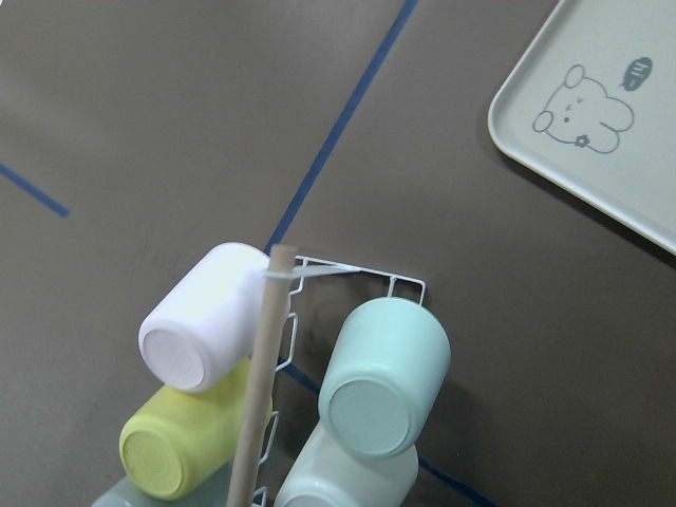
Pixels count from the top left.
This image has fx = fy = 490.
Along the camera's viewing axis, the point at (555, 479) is thirty-eight centimetres out.
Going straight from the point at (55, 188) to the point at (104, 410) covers twenty-three centimetres.
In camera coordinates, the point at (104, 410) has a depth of forty-eight centimetres.
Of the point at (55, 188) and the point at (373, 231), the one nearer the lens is the point at (373, 231).
